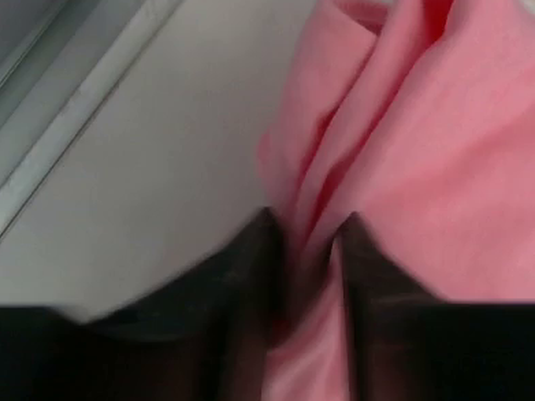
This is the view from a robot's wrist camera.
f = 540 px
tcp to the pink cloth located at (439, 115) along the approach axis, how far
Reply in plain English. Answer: Around 0.020m forward.
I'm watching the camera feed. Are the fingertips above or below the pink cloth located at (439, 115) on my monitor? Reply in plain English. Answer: In the camera image, the fingertips are below the pink cloth located at (439, 115).
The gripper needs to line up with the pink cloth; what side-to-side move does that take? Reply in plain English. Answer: Something like 0.036m to the right.
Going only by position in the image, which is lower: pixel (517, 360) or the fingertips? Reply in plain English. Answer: Pixel (517, 360) is lower in the image.
